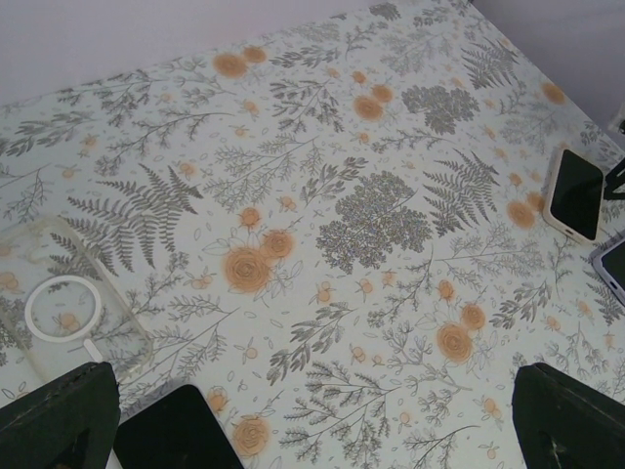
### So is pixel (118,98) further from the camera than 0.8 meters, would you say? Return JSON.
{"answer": false}

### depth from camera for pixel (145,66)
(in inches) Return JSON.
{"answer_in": 18.5}

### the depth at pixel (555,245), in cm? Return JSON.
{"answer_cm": 53.3}

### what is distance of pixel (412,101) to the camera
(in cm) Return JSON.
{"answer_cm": 58.0}

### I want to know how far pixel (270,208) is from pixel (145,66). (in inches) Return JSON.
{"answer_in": 8.6}

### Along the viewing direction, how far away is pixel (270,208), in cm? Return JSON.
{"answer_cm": 43.5}

